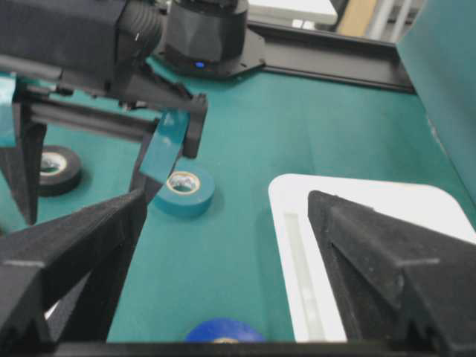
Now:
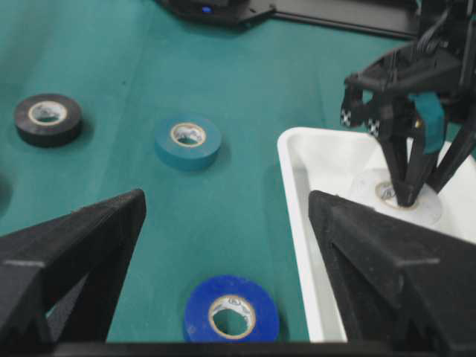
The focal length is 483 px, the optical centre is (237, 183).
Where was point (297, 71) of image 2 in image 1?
[287, 121]
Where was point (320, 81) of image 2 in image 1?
[309, 130]
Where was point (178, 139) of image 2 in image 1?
[174, 187]
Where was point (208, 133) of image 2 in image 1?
[202, 181]
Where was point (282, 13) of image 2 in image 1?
[272, 66]
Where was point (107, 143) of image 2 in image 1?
[105, 191]
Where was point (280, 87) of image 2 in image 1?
[271, 136]
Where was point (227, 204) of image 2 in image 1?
[220, 249]
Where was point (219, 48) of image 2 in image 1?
[212, 101]
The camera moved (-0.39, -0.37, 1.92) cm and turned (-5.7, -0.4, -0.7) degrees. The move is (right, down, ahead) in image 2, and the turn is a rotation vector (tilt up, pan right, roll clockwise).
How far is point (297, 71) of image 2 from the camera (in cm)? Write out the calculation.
In image 1: (287, 121)
Lens distortion: small
Corrected for the turn = (287, 121) rotated by (5.7, 0.4, 0.7) degrees = (292, 72)
Parallax in x = 292 − 297 = -5 px, too small to triangulate
Depth by eye ≈ 64.7 cm
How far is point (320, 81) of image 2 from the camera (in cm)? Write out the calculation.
In image 1: (309, 130)
Lens distortion: small
Corrected for the turn = (309, 130) rotated by (5.7, 0.4, 0.7) degrees = (315, 82)
Parallax in x = 315 − 320 = -5 px, too small to triangulate
Depth by eye ≈ 64.0 cm
